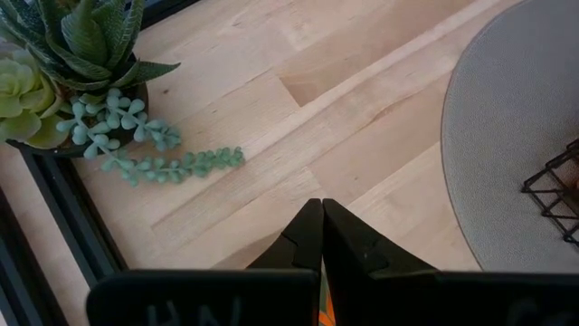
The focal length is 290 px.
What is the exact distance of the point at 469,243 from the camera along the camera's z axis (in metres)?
0.25

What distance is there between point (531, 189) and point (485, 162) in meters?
0.05

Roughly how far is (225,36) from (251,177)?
5.56 inches

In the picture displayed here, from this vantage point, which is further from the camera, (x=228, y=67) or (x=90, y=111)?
(x=228, y=67)

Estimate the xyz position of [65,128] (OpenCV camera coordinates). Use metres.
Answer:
(-0.147, -0.024, 0.188)

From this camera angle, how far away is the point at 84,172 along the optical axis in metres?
0.25

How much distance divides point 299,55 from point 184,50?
0.11 m

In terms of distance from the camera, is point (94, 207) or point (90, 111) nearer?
point (90, 111)

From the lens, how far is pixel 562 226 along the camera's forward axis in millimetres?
255

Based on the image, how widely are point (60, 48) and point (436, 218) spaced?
29.5cm

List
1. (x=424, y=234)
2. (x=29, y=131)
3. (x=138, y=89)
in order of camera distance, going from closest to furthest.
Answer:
(x=29, y=131)
(x=138, y=89)
(x=424, y=234)

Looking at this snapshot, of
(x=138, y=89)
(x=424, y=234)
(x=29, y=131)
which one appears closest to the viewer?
(x=29, y=131)

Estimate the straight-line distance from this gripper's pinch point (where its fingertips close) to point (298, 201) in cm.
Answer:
14.3

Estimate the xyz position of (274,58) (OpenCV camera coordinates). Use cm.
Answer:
(-1.7, -10.3, 28.1)

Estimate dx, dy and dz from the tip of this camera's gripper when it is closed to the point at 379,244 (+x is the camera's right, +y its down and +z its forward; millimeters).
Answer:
(11, 0, -40)

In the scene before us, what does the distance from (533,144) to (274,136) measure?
0.24 metres

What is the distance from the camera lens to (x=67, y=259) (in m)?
0.23

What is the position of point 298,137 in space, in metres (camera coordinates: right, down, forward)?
(0.006, -0.025, 0.265)

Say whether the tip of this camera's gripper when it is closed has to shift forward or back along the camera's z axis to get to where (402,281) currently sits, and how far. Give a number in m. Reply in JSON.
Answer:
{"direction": "back", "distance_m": 0.068}

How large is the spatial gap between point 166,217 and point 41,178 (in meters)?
0.10

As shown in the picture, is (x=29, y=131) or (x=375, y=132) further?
(x=375, y=132)

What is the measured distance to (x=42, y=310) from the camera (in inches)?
8.33

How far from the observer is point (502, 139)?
0.27m

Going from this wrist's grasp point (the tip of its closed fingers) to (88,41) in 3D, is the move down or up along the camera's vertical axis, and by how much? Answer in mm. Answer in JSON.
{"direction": "up", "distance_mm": 90}

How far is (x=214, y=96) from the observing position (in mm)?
269

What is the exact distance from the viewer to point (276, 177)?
256 mm

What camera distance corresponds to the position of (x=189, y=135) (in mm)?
260
